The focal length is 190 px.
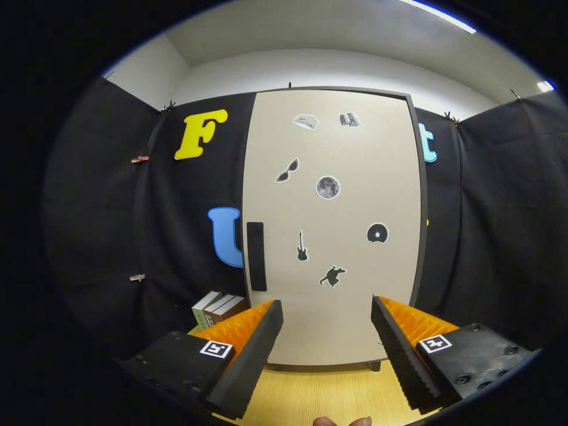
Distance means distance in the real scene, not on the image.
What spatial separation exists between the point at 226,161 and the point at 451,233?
54.11 inches

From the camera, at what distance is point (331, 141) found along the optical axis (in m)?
0.354

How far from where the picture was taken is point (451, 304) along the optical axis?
791mm

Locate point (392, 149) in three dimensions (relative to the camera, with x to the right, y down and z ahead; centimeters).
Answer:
(21.9, -15.6, 34.0)

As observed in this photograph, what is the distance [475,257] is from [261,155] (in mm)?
1282

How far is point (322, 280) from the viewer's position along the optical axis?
33.8cm

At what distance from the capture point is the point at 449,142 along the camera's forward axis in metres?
0.851

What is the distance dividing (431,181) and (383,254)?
915 mm

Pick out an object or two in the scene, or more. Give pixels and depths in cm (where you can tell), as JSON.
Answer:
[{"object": "cabinet door", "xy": [331, 224], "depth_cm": 34.6}, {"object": "counter", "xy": [320, 394]}]

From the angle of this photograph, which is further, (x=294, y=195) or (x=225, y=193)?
(x=225, y=193)

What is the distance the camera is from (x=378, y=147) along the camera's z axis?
13.52 inches

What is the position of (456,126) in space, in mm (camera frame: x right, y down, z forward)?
(1166, -757, 829)

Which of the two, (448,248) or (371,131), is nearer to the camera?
(371,131)

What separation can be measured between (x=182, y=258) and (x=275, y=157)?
0.813 meters

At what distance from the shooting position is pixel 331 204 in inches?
13.71

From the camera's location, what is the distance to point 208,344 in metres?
0.070

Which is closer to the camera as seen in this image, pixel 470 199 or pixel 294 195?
pixel 294 195

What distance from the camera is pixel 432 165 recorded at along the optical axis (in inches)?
34.27
